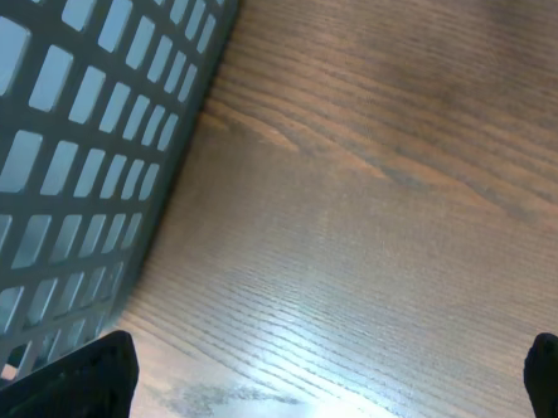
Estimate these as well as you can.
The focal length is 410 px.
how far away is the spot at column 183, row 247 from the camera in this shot 0.343 metres
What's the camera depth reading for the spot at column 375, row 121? 0.308 metres
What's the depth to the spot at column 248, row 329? 0.326 metres
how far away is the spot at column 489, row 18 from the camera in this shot 0.290 metres
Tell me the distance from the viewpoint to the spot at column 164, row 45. 0.245 metres
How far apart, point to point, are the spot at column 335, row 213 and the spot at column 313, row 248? 0.032 metres
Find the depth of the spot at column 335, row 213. 0.313 metres
